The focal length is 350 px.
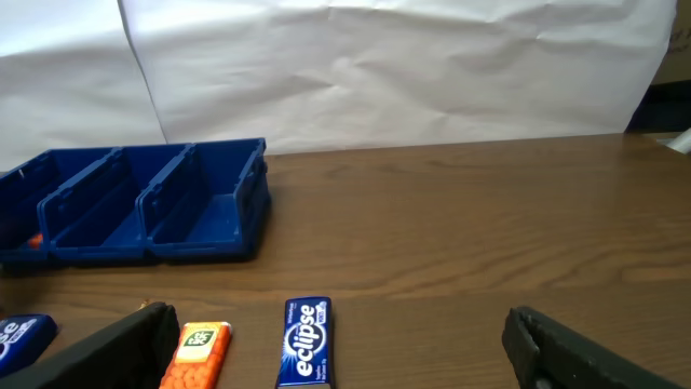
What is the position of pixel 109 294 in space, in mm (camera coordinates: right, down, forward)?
(-230, 95, 346)

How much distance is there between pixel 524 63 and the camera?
55.8cm

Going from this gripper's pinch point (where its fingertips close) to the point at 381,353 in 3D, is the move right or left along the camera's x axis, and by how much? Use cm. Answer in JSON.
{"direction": "right", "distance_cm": 2.9}

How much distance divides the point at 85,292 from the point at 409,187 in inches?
15.55

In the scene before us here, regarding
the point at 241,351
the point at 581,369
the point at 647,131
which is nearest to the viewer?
the point at 581,369

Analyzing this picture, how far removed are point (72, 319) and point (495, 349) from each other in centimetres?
36.8

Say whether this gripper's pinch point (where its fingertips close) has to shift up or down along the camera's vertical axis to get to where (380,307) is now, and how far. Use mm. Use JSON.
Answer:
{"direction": "down", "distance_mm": 67}

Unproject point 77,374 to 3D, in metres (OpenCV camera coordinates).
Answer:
(-0.046, 0.031, 0.061)

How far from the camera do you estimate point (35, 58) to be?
1.717 feet

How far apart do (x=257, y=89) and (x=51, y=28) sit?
29.8 centimetres

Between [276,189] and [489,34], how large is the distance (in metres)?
0.396

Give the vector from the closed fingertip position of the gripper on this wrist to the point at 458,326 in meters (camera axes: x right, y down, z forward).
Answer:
(0.094, 0.076, 0.192)

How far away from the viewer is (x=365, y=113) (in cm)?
58.7

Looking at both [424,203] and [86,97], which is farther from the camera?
[86,97]

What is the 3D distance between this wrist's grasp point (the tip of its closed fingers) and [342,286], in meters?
0.244

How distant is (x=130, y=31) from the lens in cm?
50.7

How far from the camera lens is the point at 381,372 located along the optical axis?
0.260 metres

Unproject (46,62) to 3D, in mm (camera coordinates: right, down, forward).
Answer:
(-445, -204, 526)

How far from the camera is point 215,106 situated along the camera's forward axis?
0.569 meters

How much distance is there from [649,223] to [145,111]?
2.325 ft

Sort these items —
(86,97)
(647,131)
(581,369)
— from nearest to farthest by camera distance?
(581,369) → (86,97) → (647,131)

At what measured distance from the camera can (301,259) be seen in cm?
37.6

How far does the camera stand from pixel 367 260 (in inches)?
14.48

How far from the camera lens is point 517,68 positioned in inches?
22.11

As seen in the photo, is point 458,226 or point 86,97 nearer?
point 458,226

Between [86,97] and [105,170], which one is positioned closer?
[105,170]

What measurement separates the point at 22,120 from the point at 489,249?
73.0 cm
